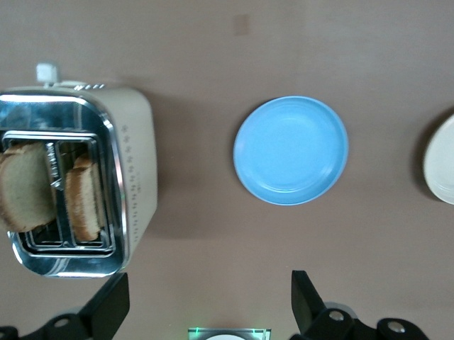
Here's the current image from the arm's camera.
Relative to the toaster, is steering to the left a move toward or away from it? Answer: toward
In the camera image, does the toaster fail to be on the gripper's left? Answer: no
